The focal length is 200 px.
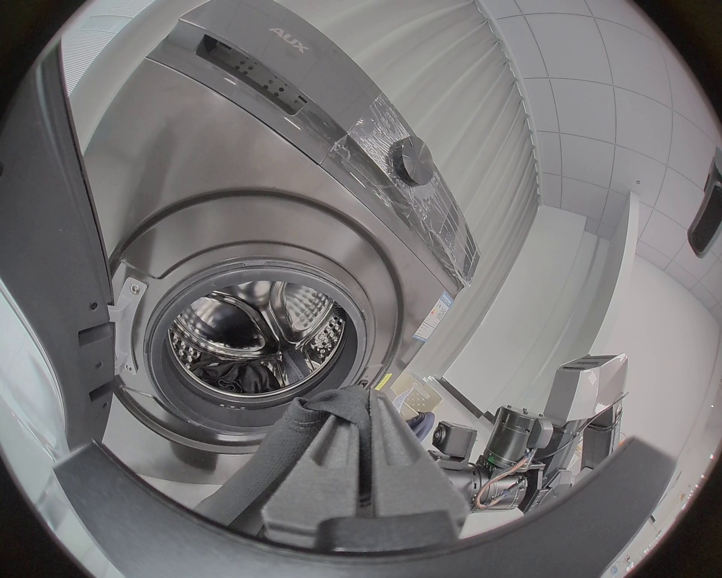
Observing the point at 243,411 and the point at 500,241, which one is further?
the point at 500,241

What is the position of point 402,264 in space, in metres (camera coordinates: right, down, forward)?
(0.059, -0.034, 0.273)

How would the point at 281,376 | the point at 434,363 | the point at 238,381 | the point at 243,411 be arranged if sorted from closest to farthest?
the point at 243,411, the point at 238,381, the point at 281,376, the point at 434,363

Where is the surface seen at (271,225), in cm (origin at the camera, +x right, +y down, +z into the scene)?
(-8.9, -6.2, 17.7)

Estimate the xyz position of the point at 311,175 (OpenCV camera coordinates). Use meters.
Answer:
(-0.047, -0.107, 0.165)

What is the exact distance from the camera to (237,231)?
0.16 meters

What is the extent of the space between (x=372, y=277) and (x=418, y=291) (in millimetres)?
98

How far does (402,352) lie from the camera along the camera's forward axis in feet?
1.25

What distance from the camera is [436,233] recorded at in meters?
0.27

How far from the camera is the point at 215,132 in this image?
0.357 ft

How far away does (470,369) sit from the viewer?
6.929 ft

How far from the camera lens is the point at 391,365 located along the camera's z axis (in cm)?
38.3

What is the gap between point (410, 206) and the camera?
228mm

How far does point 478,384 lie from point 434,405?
1.64 metres

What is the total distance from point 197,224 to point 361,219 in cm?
16.6

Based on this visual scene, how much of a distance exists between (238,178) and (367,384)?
39.9cm

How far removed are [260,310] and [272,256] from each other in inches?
14.34

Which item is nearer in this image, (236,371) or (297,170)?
(297,170)

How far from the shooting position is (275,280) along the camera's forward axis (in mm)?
196

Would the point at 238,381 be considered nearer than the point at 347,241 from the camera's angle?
No

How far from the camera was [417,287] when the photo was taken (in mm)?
315

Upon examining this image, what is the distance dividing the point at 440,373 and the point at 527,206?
7.589ft

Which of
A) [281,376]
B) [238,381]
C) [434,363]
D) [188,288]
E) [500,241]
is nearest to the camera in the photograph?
[188,288]
